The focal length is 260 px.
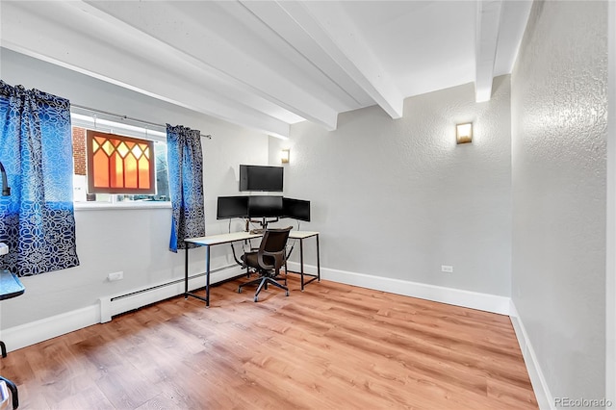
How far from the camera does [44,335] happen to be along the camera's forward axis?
2.35 meters

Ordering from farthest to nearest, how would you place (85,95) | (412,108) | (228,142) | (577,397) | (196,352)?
(228,142) > (412,108) > (85,95) > (196,352) > (577,397)

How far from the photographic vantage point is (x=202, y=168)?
3656 millimetres

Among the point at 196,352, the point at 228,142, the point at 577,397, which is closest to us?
the point at 577,397

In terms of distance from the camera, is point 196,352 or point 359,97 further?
point 359,97

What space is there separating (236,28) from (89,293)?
2.93m

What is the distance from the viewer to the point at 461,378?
6.04 feet

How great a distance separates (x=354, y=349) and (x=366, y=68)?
8.20 ft

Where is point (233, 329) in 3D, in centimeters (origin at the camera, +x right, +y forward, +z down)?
(-75, 258, 125)

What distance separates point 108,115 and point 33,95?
58 cm

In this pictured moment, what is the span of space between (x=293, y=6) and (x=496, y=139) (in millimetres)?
2570

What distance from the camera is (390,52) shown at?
2426 mm

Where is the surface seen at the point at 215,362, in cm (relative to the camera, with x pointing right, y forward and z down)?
(-74, 205, 125)

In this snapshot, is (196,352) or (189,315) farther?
(189,315)

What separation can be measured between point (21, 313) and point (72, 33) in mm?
2396

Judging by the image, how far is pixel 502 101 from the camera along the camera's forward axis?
279 cm

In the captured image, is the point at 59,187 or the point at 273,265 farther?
the point at 273,265

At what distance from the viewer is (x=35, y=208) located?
223cm

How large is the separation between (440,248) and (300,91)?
262 centimetres

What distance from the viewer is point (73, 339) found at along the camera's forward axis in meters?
2.39

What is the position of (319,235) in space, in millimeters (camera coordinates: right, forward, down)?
(183, 4242, 500)

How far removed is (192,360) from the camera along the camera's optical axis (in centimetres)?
208

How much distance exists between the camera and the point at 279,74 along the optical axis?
9.20 feet
